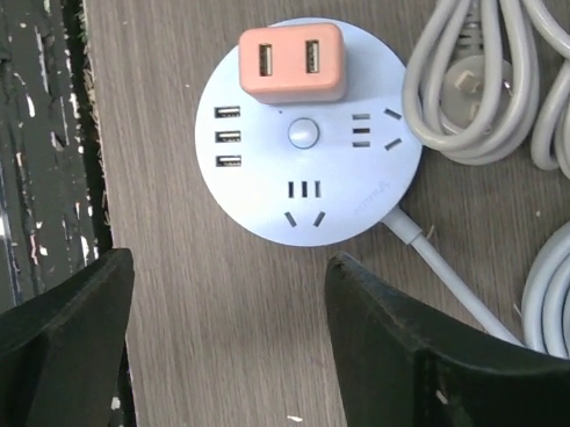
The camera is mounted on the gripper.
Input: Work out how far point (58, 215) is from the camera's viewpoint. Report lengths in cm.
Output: 29.1
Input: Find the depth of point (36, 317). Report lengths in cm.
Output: 9.0
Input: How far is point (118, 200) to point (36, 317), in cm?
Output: 20.4
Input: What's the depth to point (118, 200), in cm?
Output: 28.5
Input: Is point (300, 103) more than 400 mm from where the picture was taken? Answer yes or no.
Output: no
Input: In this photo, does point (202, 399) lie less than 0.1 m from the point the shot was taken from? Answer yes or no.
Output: no
